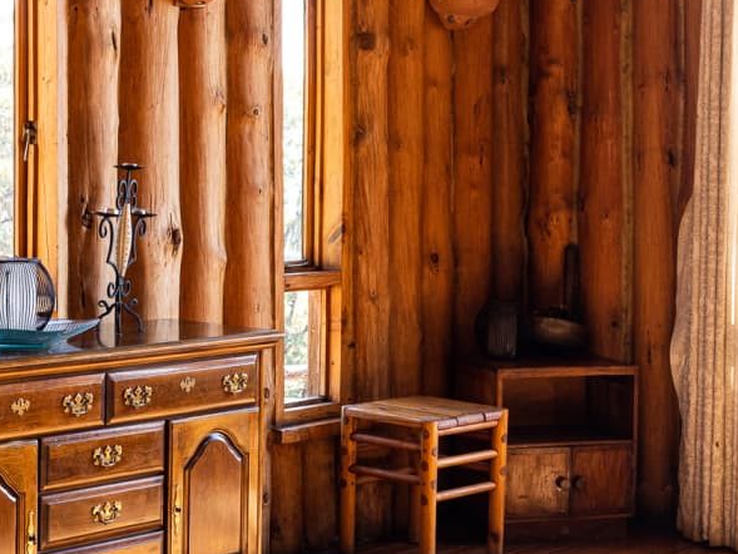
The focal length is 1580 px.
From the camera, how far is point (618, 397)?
678 cm

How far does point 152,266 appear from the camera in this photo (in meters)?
5.51

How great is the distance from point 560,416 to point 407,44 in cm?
174

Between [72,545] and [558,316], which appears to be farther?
[558,316]

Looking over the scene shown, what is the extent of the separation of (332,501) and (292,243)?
1038 millimetres

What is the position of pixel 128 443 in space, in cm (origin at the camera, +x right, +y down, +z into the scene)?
(-72, 49, 472)

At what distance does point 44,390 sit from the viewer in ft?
14.7

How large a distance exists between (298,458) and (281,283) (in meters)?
0.70

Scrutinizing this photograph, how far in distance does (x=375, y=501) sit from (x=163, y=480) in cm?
183

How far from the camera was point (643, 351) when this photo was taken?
266 inches

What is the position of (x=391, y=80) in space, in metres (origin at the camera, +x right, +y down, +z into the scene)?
(0.09, -0.80, 6.48)

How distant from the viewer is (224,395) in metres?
5.05

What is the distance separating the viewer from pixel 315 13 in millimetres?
6324

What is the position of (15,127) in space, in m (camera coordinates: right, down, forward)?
(-1.19, -0.50, 5.25)

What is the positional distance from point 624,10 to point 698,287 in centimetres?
122

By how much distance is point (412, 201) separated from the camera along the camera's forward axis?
656 centimetres

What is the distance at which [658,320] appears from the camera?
22.0ft

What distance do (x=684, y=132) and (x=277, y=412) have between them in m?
2.07

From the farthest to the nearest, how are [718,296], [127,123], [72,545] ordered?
[718,296] > [127,123] > [72,545]

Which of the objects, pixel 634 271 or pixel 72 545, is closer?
pixel 72 545

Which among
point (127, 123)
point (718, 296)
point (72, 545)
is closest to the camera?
point (72, 545)

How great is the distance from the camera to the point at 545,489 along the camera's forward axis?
6444 millimetres

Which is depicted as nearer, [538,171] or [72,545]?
[72,545]
